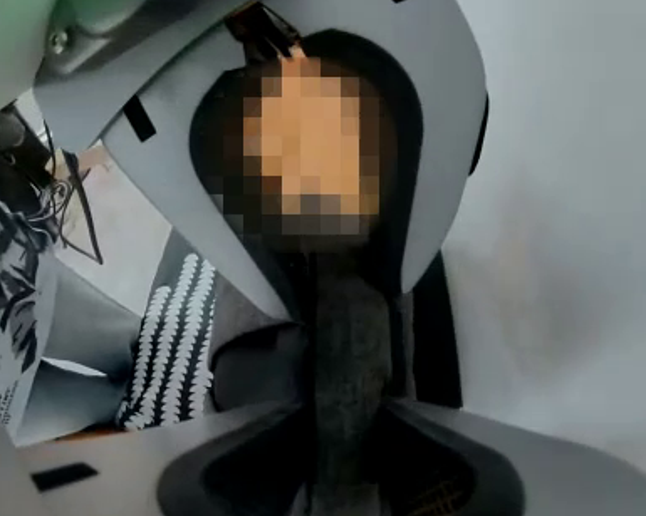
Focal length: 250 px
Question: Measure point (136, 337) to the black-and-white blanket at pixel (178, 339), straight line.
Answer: About 14.3cm.

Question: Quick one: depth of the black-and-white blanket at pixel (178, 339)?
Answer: I'd say 54.4cm.

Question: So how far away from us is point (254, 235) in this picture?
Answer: Maybe 9.3cm.

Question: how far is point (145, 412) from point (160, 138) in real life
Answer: approx 64.7cm

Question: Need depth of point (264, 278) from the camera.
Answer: I'd say 9.8cm.

